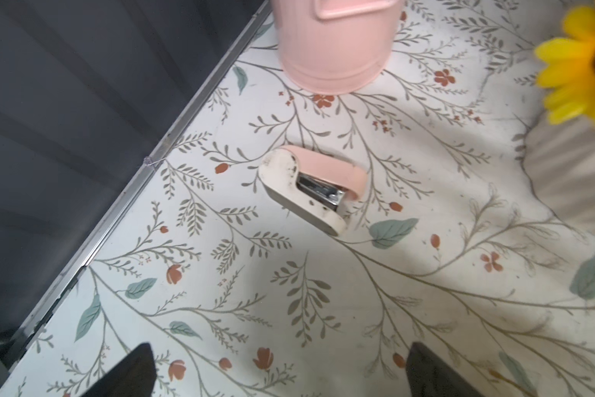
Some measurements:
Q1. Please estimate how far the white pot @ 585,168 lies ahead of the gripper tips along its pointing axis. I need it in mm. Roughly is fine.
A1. 63mm

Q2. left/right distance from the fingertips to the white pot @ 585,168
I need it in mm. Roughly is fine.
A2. right 155mm

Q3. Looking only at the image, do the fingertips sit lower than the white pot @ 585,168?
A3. yes

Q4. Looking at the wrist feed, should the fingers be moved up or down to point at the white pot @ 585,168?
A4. up

